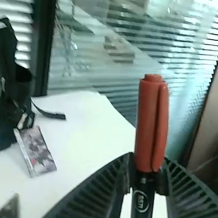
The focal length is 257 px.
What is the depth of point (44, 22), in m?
0.534
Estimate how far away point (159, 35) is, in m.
0.824
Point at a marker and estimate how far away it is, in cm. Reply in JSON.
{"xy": [151, 119], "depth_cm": 12.0}
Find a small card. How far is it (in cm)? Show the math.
Pixel: (35, 150)
Opposite edges: (27, 129), (43, 173)
Apparent size = sqrt((43 - 27)^2 + (173 - 129)^2) = 47 px
True size ≈ 8.1 cm
Distance = focal length * true size / apparent size = 257 * 8.1 / 47 = 44.3 cm
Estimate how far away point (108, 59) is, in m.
0.747
